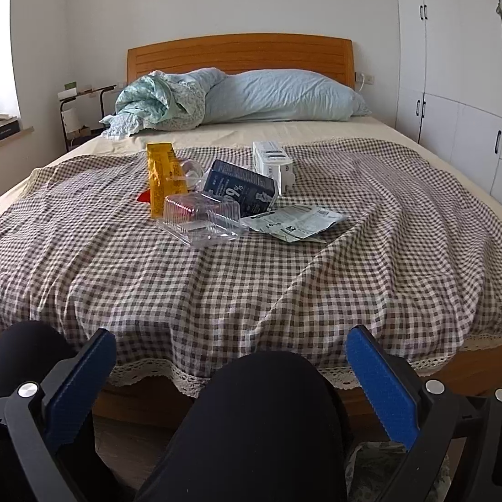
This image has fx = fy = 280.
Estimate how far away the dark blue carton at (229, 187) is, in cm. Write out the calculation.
True span ≈ 12.7 cm
Edges: (206, 178), (270, 203)
Span in the image = √((270 - 206)² + (203 - 178)²) = 69 px
Distance from the camera = focal length · true span / span in the image = 280 · 12.7 / 69 = 51.5 cm
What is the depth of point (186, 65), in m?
1.77
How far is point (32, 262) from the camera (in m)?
0.43
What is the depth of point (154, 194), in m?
0.55
